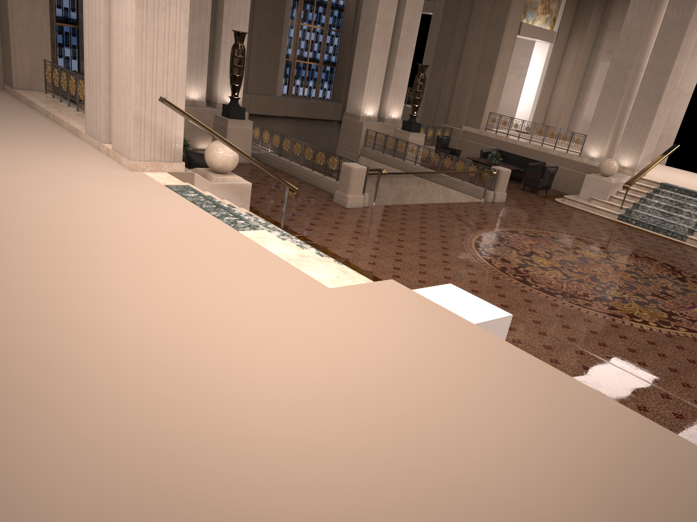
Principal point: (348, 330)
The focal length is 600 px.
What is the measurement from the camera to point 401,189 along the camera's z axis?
1707cm

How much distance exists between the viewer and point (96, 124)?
27.8ft

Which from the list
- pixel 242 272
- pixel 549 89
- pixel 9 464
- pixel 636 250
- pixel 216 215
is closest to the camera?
pixel 9 464

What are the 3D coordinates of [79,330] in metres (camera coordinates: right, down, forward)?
(-1.72, 0.01, 3.83)

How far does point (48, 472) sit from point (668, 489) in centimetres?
319

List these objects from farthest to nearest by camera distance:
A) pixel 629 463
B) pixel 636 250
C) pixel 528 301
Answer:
pixel 636 250 > pixel 528 301 > pixel 629 463

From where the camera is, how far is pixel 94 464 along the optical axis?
2.75m

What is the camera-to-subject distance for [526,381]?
4236mm

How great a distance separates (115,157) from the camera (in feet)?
26.6

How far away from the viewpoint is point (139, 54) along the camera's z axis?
7.23m

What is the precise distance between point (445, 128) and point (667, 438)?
1849 cm

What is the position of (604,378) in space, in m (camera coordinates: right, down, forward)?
(2.90, 0.56, 6.78)

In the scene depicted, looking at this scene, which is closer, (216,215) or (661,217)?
(216,215)

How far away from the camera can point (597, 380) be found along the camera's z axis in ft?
22.0

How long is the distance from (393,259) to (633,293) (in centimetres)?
409

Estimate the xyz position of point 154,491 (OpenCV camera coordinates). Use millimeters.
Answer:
(-859, 719, 2659)

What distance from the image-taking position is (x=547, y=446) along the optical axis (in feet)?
11.6

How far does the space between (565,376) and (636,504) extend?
4.57ft

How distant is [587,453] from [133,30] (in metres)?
6.82

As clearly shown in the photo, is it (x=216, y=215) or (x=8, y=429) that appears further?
(x=216, y=215)

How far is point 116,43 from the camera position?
24.7ft

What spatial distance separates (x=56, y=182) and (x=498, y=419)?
5.64 meters

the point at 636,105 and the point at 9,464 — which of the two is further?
the point at 636,105
